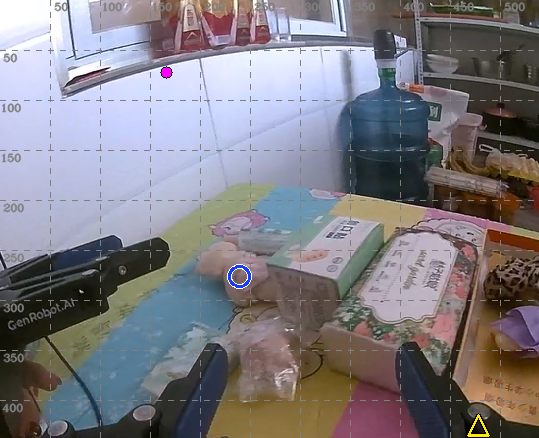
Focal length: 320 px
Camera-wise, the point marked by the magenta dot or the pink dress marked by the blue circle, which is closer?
the pink dress marked by the blue circle
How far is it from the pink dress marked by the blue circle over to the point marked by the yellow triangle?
approx. 10.5 inches
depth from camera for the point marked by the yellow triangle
approx. 2.1 inches
